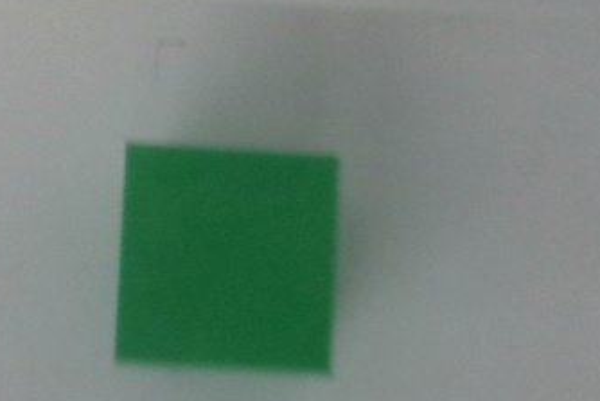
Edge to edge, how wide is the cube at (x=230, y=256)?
about 0.050m
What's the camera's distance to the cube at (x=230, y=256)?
about 0.181m
